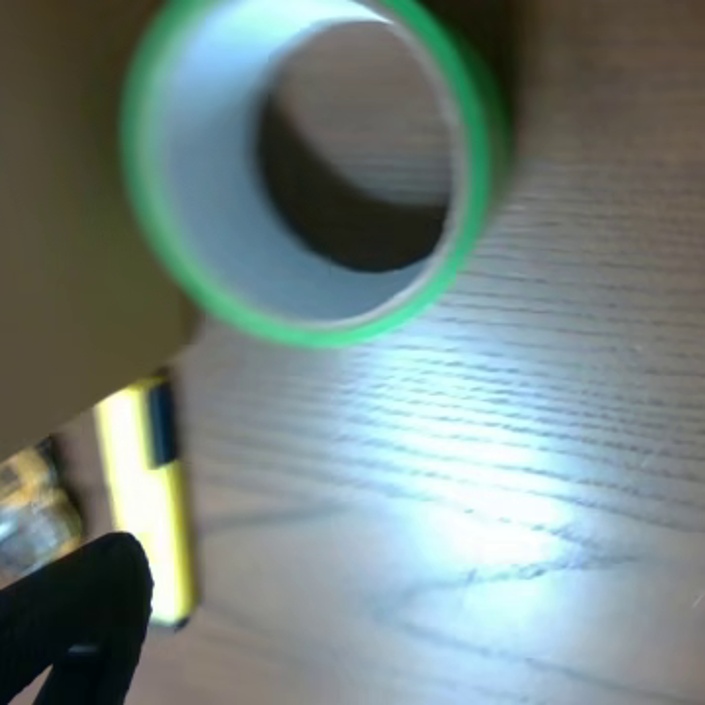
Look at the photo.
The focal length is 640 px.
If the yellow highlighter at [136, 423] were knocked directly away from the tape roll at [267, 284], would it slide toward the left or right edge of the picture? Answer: Left.
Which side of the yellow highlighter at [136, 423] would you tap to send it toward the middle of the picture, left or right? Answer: Left.
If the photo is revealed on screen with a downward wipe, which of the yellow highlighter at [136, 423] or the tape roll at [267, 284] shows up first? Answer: The tape roll.
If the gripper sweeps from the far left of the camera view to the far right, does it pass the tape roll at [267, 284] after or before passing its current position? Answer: Before.
